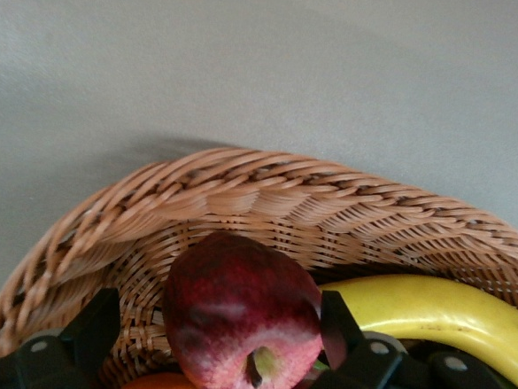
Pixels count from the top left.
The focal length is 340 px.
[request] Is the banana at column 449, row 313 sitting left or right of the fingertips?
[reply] right
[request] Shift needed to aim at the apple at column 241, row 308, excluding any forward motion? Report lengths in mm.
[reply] right by 10 mm, then up by 14 mm
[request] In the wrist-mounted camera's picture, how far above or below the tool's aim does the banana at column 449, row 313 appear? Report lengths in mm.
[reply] down by 21 mm
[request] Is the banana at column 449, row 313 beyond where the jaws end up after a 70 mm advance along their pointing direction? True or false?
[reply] false
